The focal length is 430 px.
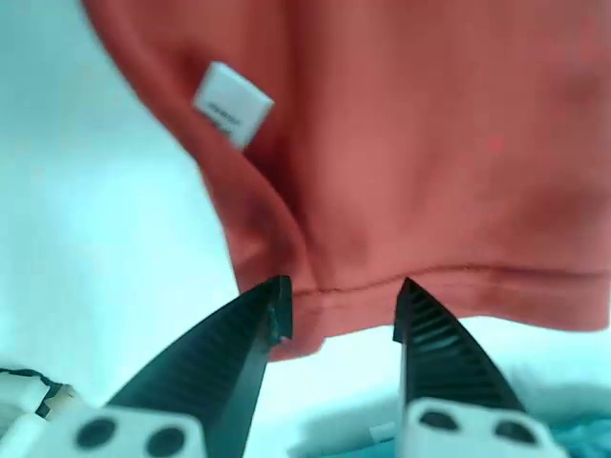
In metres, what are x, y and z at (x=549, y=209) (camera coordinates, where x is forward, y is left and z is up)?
(0.160, -0.087, 0.007)

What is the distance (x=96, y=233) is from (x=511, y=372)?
0.611 ft

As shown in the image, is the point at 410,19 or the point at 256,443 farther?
the point at 256,443

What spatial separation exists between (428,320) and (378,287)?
2.47 inches

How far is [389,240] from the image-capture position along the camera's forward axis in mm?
164

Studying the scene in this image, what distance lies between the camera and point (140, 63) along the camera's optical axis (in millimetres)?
140

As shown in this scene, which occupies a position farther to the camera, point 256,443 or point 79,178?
point 256,443

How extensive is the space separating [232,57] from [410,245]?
0.093 metres

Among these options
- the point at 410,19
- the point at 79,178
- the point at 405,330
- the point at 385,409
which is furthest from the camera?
the point at 385,409

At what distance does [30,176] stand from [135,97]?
0.055 metres

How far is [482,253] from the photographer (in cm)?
17.0

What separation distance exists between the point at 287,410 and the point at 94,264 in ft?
0.372

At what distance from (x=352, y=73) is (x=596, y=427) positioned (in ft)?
0.596

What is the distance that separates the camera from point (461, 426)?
0.074 meters

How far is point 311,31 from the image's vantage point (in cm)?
13.2

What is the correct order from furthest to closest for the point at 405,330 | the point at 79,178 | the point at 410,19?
the point at 79,178 → the point at 410,19 → the point at 405,330

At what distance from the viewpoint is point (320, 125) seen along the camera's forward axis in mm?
145

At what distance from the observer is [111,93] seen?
0.146m

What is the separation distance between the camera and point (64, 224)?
0.171 metres

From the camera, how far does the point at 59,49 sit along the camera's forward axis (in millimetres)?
139

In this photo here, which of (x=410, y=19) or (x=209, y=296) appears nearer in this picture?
(x=410, y=19)

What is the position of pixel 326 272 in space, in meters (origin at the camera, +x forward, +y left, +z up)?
(0.169, -0.005, -0.017)

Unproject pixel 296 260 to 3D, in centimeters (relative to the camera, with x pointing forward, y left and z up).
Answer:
(16.7, 0.7, -1.2)
